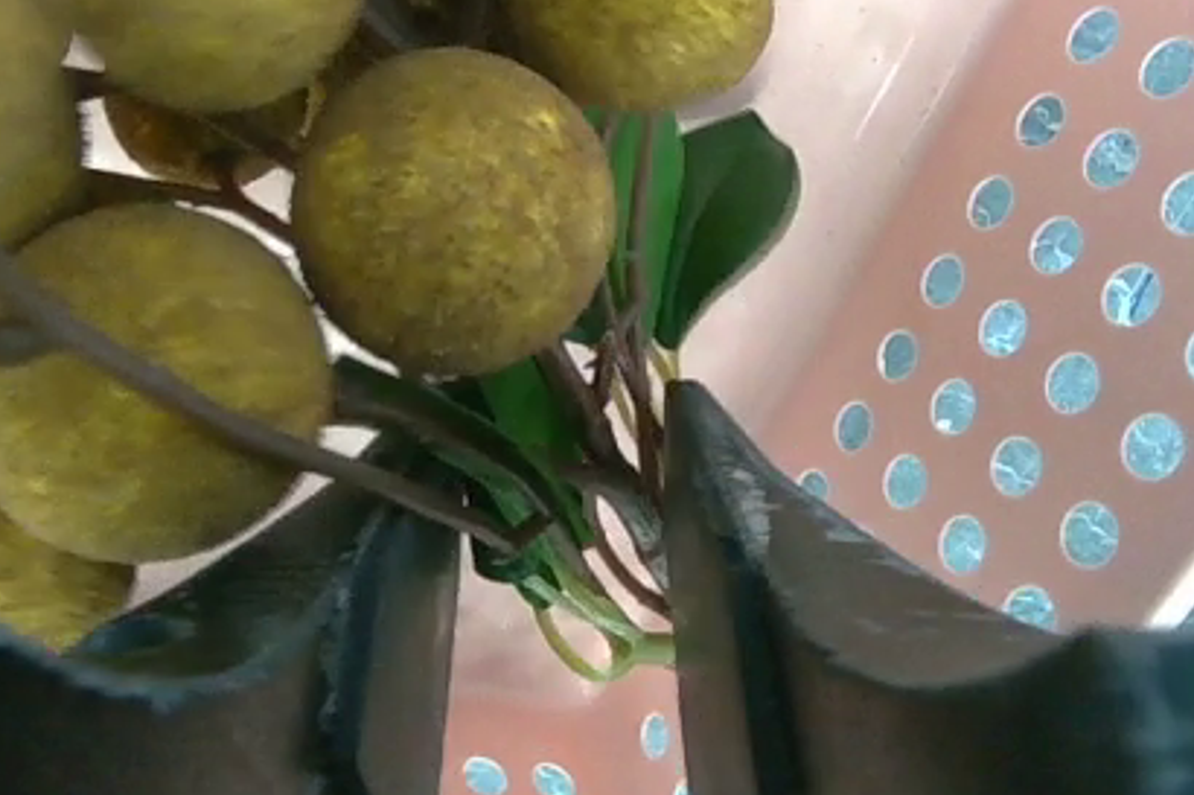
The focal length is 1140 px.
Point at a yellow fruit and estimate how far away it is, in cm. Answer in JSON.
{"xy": [452, 187], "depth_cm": 9.0}
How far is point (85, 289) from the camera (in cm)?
8.4
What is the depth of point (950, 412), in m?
0.18
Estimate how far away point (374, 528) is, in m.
0.10
